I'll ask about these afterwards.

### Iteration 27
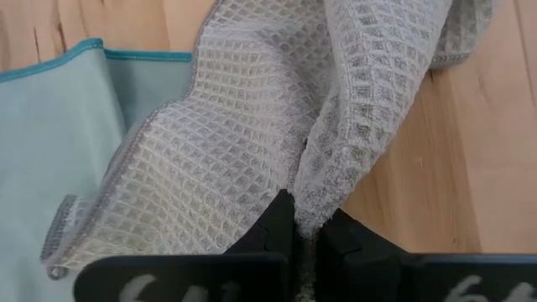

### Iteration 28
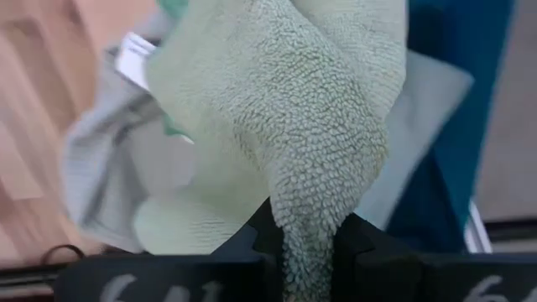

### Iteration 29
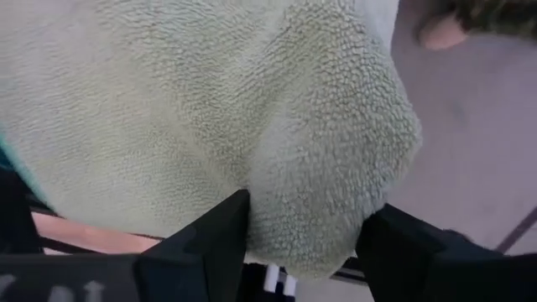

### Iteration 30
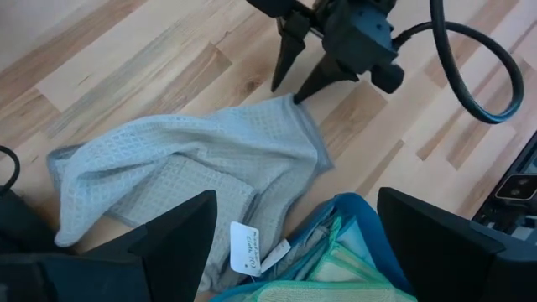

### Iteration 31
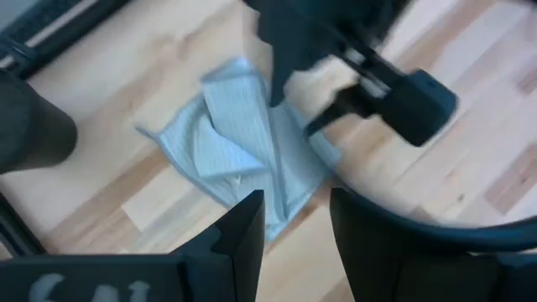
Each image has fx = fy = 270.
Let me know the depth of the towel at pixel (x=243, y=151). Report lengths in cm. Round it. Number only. 37
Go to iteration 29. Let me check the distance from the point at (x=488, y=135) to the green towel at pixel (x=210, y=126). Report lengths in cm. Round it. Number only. 144
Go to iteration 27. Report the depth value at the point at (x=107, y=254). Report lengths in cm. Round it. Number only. 16
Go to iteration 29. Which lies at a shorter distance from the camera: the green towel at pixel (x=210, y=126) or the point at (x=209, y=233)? point at (x=209, y=233)
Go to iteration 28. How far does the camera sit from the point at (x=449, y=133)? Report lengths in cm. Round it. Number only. 24
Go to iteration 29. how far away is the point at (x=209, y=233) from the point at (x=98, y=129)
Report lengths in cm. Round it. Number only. 9
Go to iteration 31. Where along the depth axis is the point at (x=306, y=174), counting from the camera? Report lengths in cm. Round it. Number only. 36
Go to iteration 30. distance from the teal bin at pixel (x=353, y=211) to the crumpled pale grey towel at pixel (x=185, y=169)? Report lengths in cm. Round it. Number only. 19
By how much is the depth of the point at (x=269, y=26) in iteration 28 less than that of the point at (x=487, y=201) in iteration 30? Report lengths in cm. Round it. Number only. 26
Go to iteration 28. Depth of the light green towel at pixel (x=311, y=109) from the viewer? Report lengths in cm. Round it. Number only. 9
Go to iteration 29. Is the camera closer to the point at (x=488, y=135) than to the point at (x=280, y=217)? no
